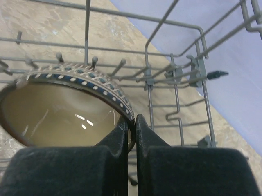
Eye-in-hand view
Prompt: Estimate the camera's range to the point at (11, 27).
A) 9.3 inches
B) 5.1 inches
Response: A) 9.3 inches

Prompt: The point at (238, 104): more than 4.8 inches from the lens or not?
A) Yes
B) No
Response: A) Yes

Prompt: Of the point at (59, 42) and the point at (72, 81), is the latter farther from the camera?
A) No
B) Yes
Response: A) No

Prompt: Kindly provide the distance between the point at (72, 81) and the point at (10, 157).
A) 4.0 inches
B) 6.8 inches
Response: B) 6.8 inches

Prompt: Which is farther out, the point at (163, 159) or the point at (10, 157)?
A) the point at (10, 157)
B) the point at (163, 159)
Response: A) the point at (10, 157)

